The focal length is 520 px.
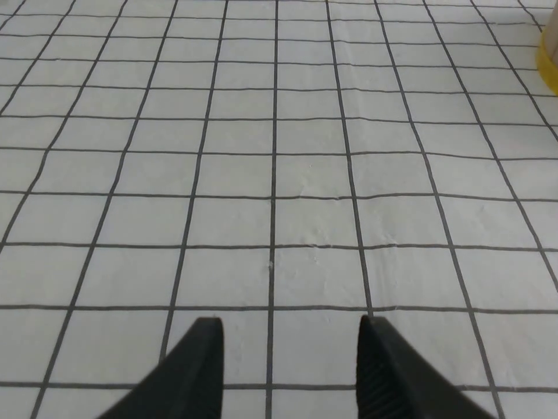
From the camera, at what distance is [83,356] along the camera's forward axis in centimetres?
24.8

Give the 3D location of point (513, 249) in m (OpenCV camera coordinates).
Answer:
(0.135, 0.023, 0.305)

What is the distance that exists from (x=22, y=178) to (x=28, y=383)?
0.491 feet

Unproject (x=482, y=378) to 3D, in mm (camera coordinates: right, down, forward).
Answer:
(94, 79, 246)

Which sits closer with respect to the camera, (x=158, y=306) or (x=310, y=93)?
(x=158, y=306)

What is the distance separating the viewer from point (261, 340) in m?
0.256

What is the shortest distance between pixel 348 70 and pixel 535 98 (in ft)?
0.496

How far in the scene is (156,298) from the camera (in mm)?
272

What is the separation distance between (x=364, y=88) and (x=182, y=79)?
5.94 inches

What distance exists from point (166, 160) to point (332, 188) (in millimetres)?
114

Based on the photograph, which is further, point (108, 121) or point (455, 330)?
point (108, 121)

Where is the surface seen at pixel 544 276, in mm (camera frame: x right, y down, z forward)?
(145, 37, 291)

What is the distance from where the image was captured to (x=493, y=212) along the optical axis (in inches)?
12.86

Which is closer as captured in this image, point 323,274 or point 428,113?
point 323,274

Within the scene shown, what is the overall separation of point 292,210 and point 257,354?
101 mm

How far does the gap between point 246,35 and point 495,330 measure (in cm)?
35.2

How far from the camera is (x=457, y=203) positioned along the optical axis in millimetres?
331

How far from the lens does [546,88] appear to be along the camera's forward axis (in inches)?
17.23

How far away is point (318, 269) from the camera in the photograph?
0.289 metres

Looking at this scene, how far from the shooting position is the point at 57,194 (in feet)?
1.067

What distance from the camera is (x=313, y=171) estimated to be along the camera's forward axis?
0.352 metres
